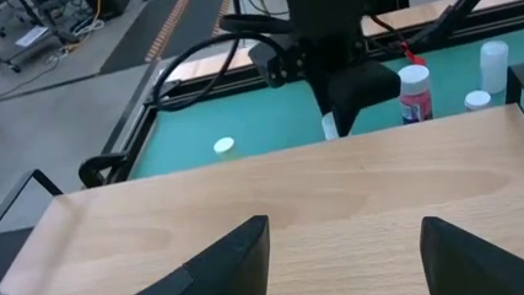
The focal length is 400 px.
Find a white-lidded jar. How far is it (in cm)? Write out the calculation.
Position in the image: (493, 63)
Edges: (494, 41), (494, 94)
Size in the image = 94 − 41 = 53 px
Actual size ≈ 6.6 cm
Distance = focal length × actual size ÷ size in the image = 400 × 6.6 ÷ 53 = 49.8 cm
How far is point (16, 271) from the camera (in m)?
0.302
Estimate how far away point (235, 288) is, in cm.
7.4
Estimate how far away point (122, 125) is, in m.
2.398
